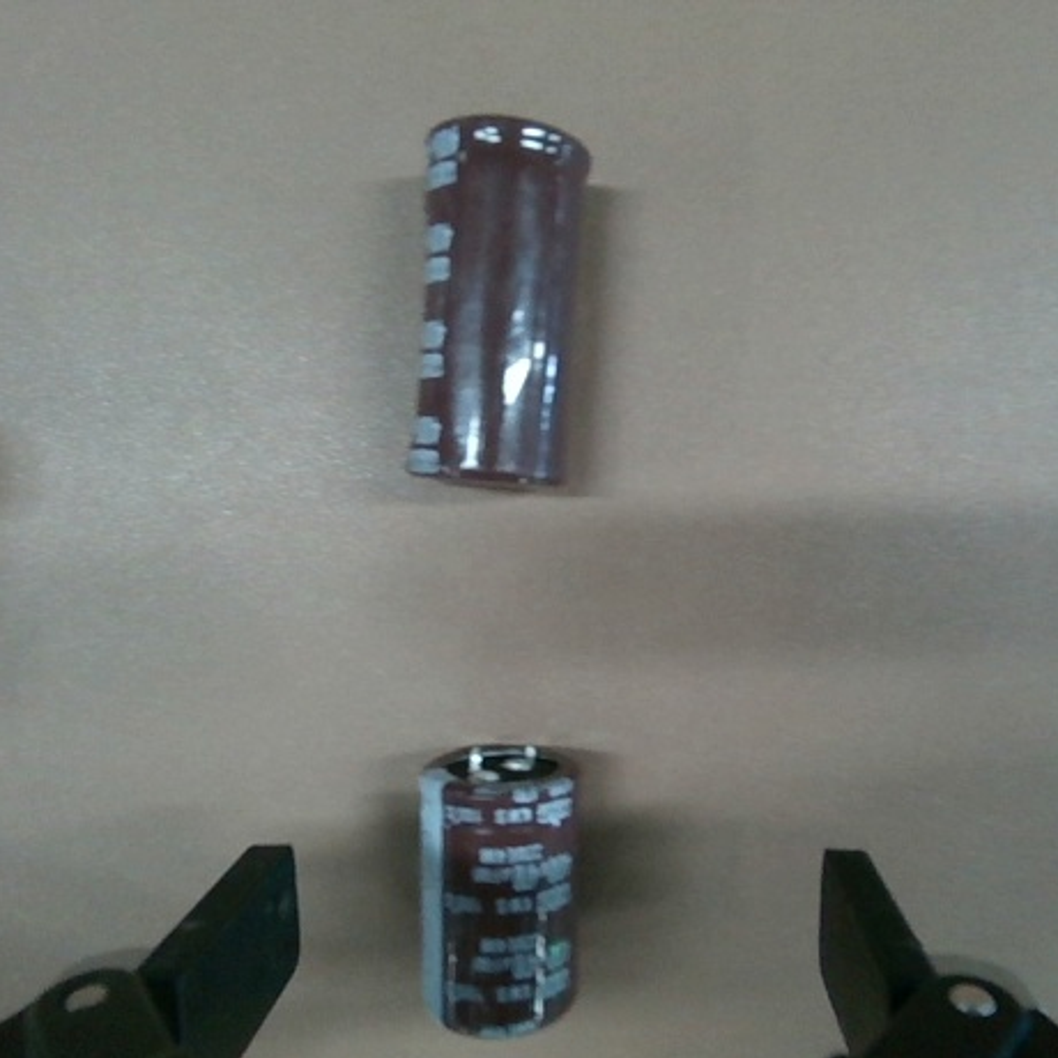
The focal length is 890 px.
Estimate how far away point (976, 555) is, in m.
0.186
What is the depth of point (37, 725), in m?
0.178
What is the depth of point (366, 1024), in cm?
18.7
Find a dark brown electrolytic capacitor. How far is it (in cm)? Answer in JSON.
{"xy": [507, 178], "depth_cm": 14.9}
